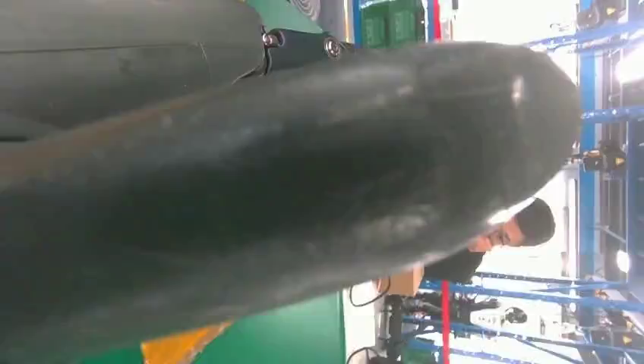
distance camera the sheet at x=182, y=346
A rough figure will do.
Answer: 30cm
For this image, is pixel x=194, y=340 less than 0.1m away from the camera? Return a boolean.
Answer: false
